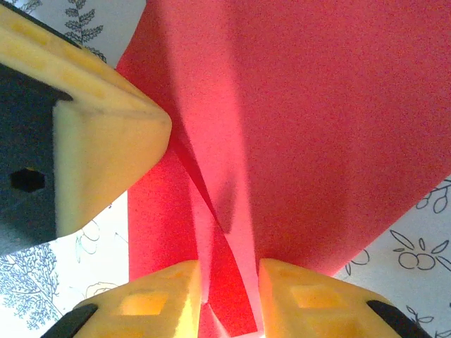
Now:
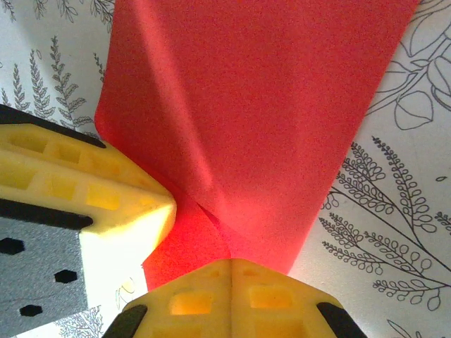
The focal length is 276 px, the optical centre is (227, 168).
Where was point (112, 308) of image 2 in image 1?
[71, 263]
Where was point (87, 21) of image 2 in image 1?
out of view
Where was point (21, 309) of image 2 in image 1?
out of view
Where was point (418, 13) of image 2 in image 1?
out of view
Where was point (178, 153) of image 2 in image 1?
[159, 59]
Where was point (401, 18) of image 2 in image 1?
out of view
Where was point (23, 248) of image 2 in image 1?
out of view
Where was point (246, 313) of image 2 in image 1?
on the gripper
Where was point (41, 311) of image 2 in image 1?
out of view
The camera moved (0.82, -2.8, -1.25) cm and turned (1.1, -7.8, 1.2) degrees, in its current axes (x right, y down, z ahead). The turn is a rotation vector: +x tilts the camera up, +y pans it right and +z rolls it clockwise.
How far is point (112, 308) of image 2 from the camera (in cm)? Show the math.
Match in image 1: (71, 263)
Lens distortion: small
Corrected for the turn = (71, 263) rotated by (-1.1, 7.8, -1.2) degrees = (118, 265)
Parallax in y = 265 - 308 = -43 px
Pixels from centre = 265 - 168 = 97 px
Depth = (focal length × move down - pixels from centre × move ahead) / parallax = (276 × (-2.8) - 97 × (-1.25)) / (-43) = (-772.8 - (-121.25)) / (-43) = -651.55 / (-43) = 15.2 cm
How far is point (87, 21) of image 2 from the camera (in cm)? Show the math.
Match in image 1: out of view, so can't triangulate
Estimated depth ≈ 11.5 cm
